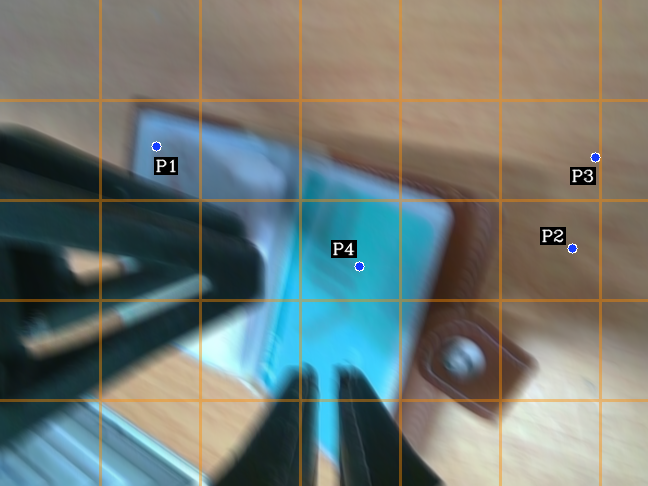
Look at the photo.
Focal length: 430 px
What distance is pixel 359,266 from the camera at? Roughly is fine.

14 cm or so.

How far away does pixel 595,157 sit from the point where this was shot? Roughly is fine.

Roughly 11 cm.

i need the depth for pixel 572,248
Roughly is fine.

Approximately 12 cm.

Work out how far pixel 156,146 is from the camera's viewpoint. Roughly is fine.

I'd estimate 17 cm.

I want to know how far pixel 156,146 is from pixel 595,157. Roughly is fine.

About 15 cm, straight-line.

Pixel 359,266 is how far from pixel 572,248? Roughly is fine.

Roughly 6 cm.

